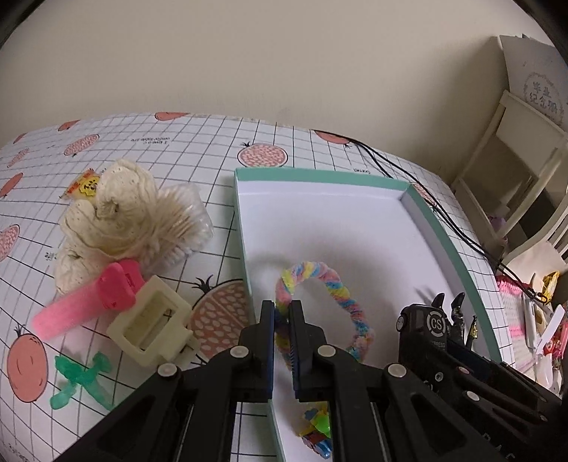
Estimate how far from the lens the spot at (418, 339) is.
10.9 centimeters
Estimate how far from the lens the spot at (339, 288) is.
13.7 centimeters
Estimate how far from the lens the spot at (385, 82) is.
33.6 centimeters
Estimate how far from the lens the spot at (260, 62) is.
32.6 centimeters
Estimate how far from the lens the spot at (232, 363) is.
6.9 centimeters
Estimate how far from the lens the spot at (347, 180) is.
25.0 centimeters
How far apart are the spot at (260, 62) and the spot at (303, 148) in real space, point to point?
19.2 centimeters
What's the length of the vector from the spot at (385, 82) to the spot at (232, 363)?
47.1 centimeters
